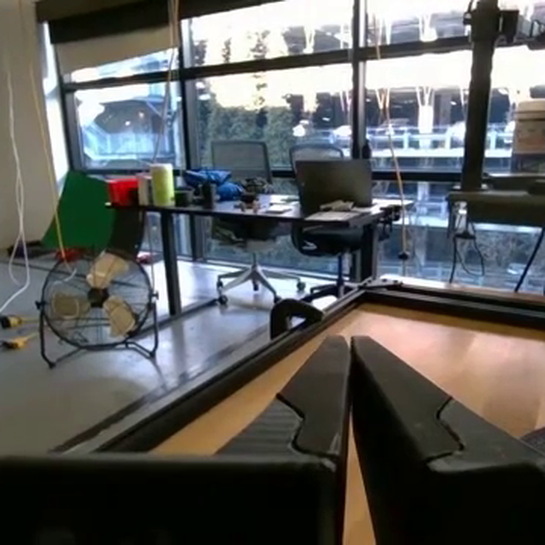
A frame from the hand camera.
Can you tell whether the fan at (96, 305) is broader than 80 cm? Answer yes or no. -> no
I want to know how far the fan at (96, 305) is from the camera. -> Somewhere near 2359 mm.
